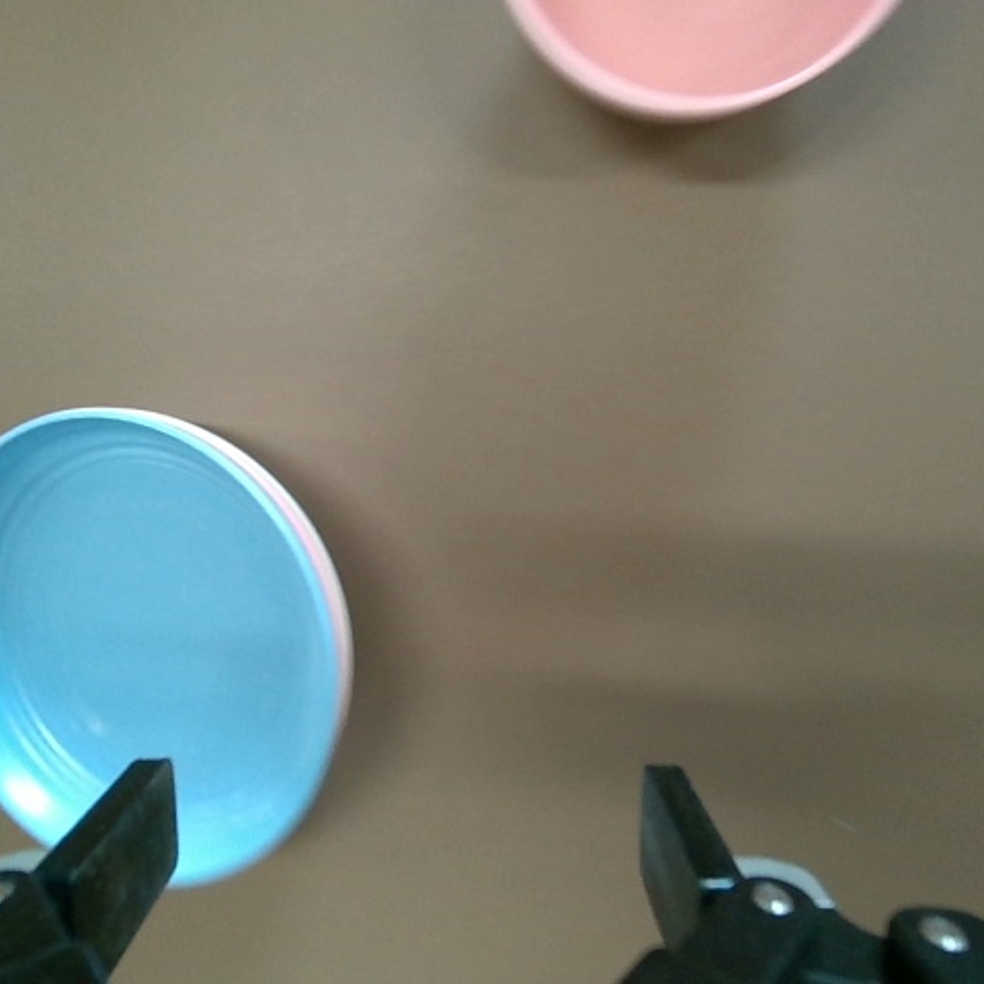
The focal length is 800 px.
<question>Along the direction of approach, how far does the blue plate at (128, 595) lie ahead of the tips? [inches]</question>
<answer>~6.7 inches</answer>
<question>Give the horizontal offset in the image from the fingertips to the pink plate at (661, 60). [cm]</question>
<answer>8.2 centimetres to the right</answer>
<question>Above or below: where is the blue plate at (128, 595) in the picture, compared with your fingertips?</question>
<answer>Above</answer>
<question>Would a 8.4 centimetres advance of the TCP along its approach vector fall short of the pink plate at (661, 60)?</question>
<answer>Yes</answer>
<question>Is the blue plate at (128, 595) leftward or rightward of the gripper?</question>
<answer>Left</answer>
